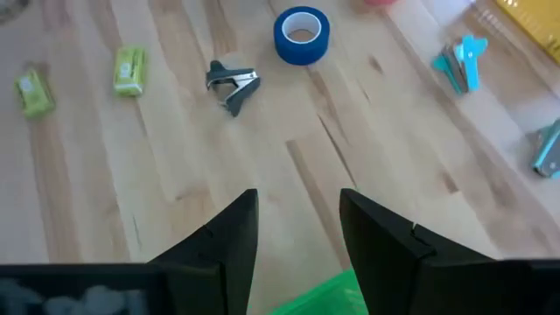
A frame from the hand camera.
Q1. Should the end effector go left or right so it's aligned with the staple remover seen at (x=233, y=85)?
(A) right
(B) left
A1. B

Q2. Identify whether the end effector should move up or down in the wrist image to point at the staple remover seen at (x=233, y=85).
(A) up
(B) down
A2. A

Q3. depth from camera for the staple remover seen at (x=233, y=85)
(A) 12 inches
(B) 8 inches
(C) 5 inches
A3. A

